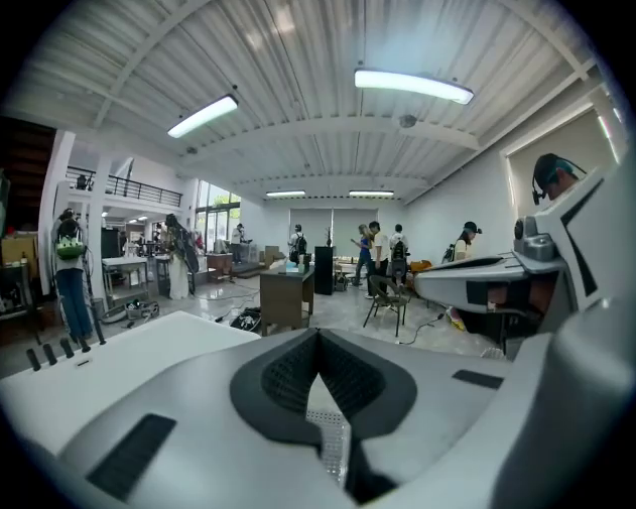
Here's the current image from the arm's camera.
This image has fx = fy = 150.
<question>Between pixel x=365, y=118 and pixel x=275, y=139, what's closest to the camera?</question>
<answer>Pixel x=365, y=118</answer>
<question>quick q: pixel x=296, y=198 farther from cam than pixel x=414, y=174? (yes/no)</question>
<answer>Yes</answer>
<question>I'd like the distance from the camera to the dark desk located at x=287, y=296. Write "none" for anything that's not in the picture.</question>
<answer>1.49 metres</answer>
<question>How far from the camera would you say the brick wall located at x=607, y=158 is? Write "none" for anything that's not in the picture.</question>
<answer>none</answer>
